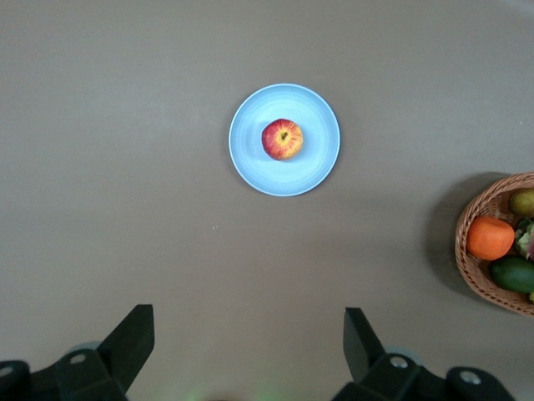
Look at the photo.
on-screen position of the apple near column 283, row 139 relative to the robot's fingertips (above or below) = above
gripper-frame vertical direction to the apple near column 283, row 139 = up
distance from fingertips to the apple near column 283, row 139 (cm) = 41
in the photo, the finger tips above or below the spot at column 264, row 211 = below
